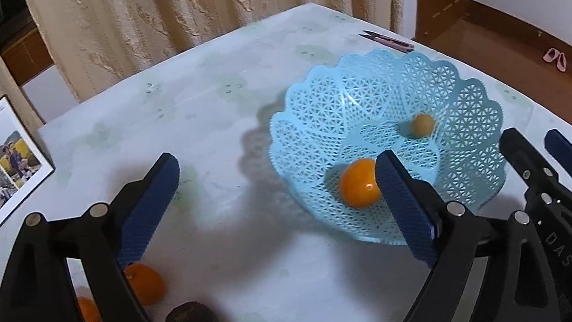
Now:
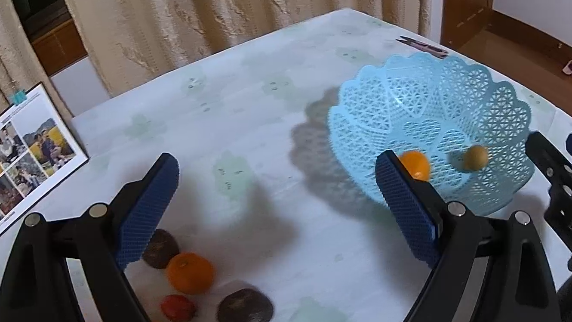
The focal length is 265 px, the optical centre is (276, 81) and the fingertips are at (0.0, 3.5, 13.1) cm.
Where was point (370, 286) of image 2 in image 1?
[317, 303]
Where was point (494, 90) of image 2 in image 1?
[462, 88]
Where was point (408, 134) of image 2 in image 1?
[366, 138]
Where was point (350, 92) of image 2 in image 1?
[299, 96]
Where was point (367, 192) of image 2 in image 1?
[313, 205]
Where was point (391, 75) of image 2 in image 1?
[346, 75]
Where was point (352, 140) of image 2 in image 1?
[299, 147]
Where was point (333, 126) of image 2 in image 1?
[277, 134]
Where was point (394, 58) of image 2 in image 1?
[349, 56]
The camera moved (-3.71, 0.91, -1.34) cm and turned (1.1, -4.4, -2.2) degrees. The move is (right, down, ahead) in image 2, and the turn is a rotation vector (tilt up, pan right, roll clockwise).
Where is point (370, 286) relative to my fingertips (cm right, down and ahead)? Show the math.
Same point in image 1: (317, 303)
Lens distortion: too large to triangulate
Depth by eye ≈ 14.8 cm
Right of the camera ≈ 7.2 cm
Down from the camera ≈ 15.7 cm
Offset = (right, down, depth) − fingertips = (7.2, 15.7, 14.8) − (0.0, 3.5, 13.1) = (7.2, 12.2, 1.7) cm
Would closing now pinch that exact spot? no
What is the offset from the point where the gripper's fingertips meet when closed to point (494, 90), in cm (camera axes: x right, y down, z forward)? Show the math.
Same point in image 1: (462, 88)
Lens distortion: noticeable, but triangulation still works here
Corrected for the turn = (462, 88) rotated by (-1.1, 4.4, 2.2) degrees = (494, 102)
Parallax in y = 102 − 90 = 12 px
Pixels from centre = 102 − 81 = 21 px
Depth = (focal length × move down − pixels from centre × move ahead) / parallax = (265 × 0.91 − 21 × (-1.34)) / 12 = (241.15 − (-28.14)) / 12 = 269.29 / 12 = 22.4 cm
Right of the camera ≈ 24.6 cm
Down from the camera ≈ 1.1 cm
Offset = (right, down, depth) − fingertips = (24.6, 1.1, 22.4) − (0.0, 3.5, 13.1) = (24.6, -2.4, 9.3) cm
Would closing now pinch that exact spot? no
